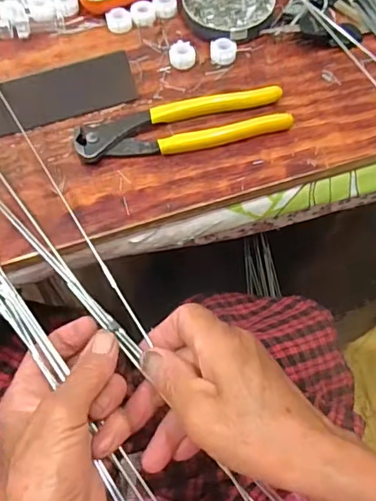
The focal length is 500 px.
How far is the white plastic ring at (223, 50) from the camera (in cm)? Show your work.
Edges: (223, 37), (223, 66)
Physical size parallel to the image plane ≈ 2.4 cm
Size in the image = 66 − 37 = 29 px
Distance = focal length × physical size ÷ size in the image = 500 × 2.4 ÷ 29 = 41.4 cm
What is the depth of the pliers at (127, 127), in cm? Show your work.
Edges: (74, 137), (279, 99)
Physical size parallel to the image plane ≈ 16.1 cm
Size in the image = √((279 − 74)² + (137 − 99)²) = 208 px
Distance = focal length × physical size ÷ size in the image = 500 × 16.1 ÷ 208 = 38.7 cm
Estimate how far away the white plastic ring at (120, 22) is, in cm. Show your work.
Edges: (105, 20), (132, 20)
Physical size parallel to the image plane ≈ 2.3 cm
Size in the image = 132 − 105 = 27 px
Distance = focal length × physical size ÷ size in the image = 500 × 2.3 ÷ 27 = 42.6 cm
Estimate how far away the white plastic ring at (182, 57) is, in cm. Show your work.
Edges: (181, 39), (181, 70)
Physical size parallel to the image plane ≈ 2.6 cm
Size in the image = 70 − 39 = 31 px
Distance = focal length × physical size ÷ size in the image = 500 × 2.6 ÷ 31 = 41.9 cm
